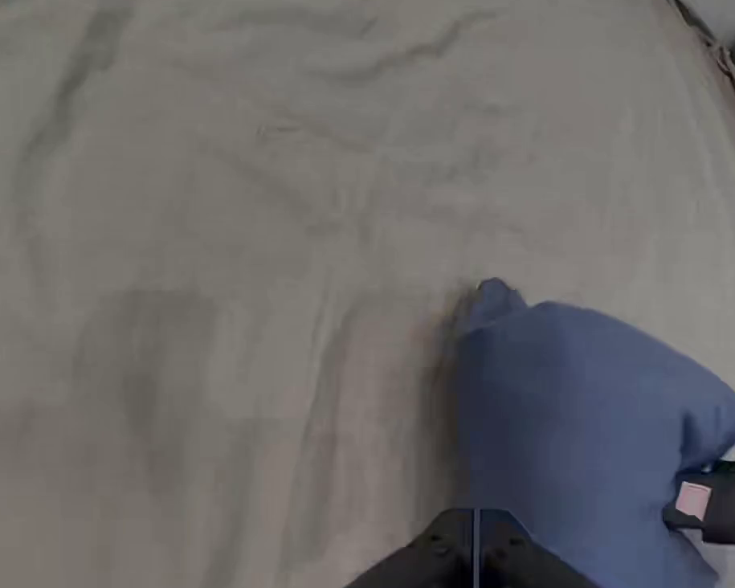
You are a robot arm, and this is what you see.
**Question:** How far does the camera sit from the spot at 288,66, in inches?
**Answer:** 9.0 inches

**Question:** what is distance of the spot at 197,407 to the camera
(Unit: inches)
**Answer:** 6.2 inches

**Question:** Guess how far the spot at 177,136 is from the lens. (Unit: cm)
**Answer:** 18.7 centimeters

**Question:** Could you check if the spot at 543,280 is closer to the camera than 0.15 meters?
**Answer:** no

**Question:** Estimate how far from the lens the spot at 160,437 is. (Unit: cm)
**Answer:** 14.9 centimeters

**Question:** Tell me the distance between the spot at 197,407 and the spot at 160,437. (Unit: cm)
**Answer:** 1.7 centimeters

